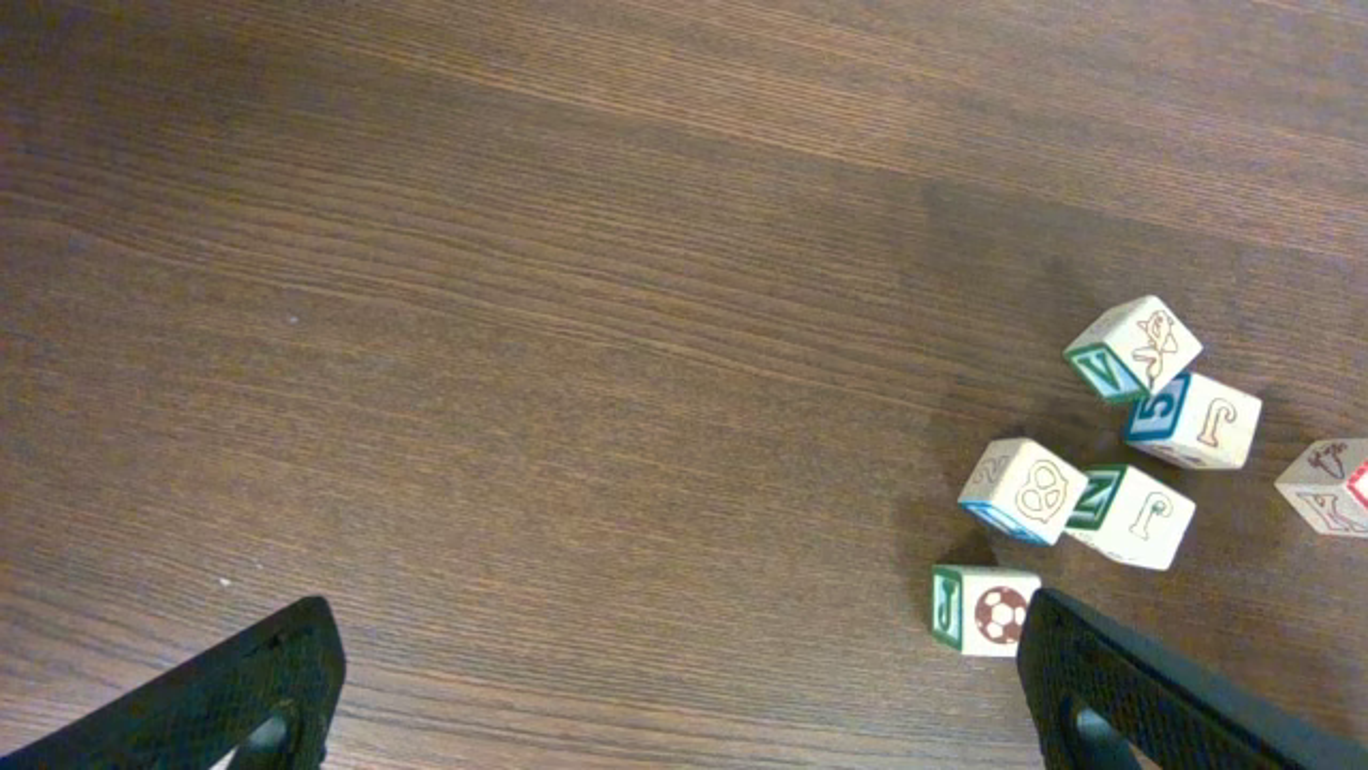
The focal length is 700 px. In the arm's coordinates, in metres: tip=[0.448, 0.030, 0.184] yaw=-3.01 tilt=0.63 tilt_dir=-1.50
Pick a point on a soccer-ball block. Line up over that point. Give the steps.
Soccer-ball block: at (980, 595)
Where the gripper would land: (661, 548)
Error right in the picture: about 0.119 m
Error up in the picture: about -0.015 m
Picture right, in the arm's axes = (cos(yaw), sin(yaw)) = (cos(-3.01), sin(-3.01)) = (-0.991, -0.131)
Picture up, in the arm's axes = (-sin(yaw), cos(yaw)) = (0.131, -0.991)
Move = error right * picture right + error up * picture up = 0.119 * (-0.991, -0.131) + (-0.015) * (0.131, -0.991) = (-0.120, -0.001) m
Target = tip + move = (0.448, 0.030) + (-0.120, -0.001) = (0.328, 0.029) m
Length of the move = sqrt((-0.120)^2 + (-0.001)^2) = 0.120 m
Lined up before moving (within 0.02 m)? 0.120 >= 0.02, so no
